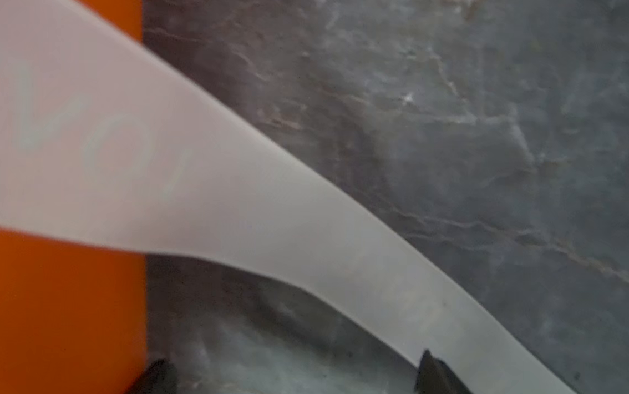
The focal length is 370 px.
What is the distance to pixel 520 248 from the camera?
10.3 cm

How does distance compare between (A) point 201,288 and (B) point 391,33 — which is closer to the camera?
(B) point 391,33

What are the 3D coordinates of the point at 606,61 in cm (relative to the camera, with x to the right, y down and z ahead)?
(6.8, -3.0, 8.9)

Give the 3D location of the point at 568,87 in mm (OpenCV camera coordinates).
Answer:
(61, -25, 91)

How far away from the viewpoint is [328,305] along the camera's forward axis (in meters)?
0.115

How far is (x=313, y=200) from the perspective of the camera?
0.107 metres

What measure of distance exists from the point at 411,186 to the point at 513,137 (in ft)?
0.090

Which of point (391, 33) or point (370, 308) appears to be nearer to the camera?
point (391, 33)

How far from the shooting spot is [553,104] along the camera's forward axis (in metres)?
0.093

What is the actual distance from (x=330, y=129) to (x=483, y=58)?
0.041 m

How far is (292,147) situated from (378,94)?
2.7cm

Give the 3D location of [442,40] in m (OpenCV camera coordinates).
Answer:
(0.032, -0.036, 0.092)

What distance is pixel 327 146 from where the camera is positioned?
10.2 cm

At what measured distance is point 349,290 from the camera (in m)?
0.112

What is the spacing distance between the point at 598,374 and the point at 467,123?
0.075 m

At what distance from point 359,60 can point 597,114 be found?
5.8cm

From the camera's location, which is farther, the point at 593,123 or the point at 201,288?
the point at 201,288

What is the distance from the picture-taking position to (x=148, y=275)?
12.1cm

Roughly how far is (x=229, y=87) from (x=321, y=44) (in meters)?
0.027

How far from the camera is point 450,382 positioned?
0.088 metres

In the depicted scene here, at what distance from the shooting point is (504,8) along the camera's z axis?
88 millimetres
